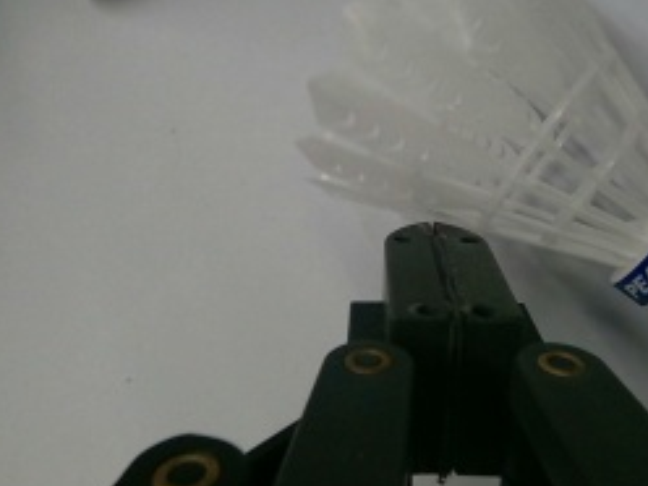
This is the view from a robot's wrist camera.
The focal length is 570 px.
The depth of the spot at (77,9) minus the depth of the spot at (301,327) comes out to eight centimetres.
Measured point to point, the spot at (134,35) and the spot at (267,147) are eight centimetres apart.
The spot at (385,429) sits six centimetres from the camera.
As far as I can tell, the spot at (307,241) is fourteen centimetres from the camera.
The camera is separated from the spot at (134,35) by twenty centimetres.
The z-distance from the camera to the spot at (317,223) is fourteen centimetres.
